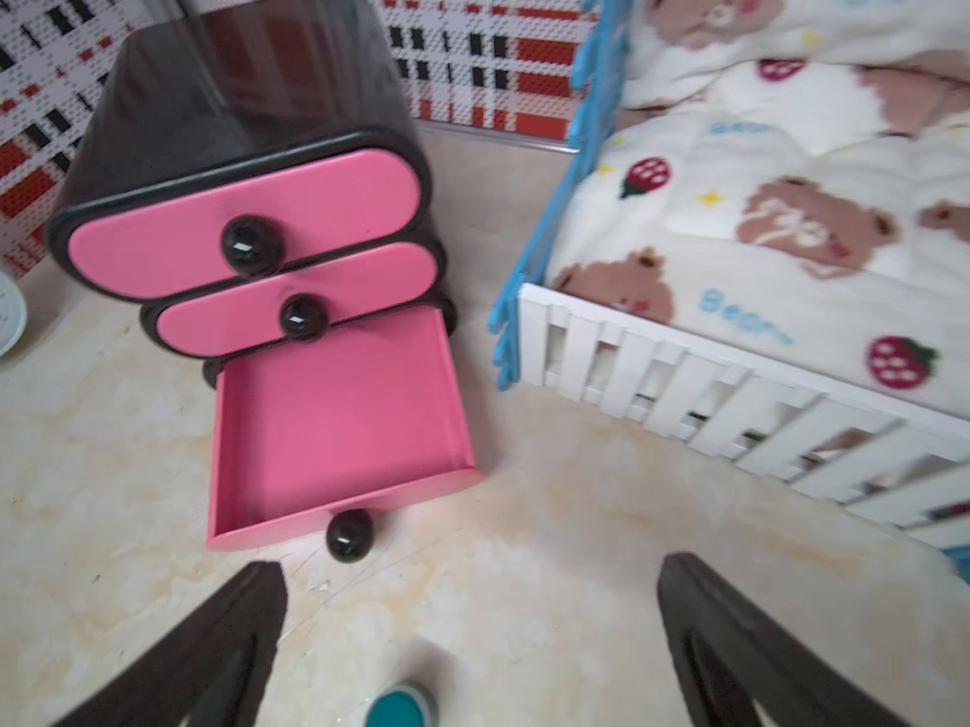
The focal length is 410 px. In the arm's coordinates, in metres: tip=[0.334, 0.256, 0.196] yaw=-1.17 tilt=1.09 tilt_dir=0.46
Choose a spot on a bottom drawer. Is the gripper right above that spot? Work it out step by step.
Bottom drawer: pixel (339, 432)
Spot straight below the gripper: (501, 640)
Offset right in the image ≈ -0.119 m
Offset up in the image ≈ 0.124 m
Image right, in the arm's axes = (cos(yaw), sin(yaw)) = (cos(-1.17), sin(-1.17)) = (0.390, -0.921)
Image up, in the arm's axes = (-sin(yaw), cos(yaw)) = (0.921, 0.390)
Move = offset right × image right + offset up × image up = -0.119 × (0.390, -0.921) + 0.124 × (0.921, 0.390) = (0.068, 0.158) m
Goal = tip + move = (0.334, 0.256) + (0.068, 0.158) = (0.402, 0.414) m
Distance to move = √(0.068² + 0.158²) = 0.172 m
Lined up (within 0.02 m)? 0.172 ≥ 0.02, so no
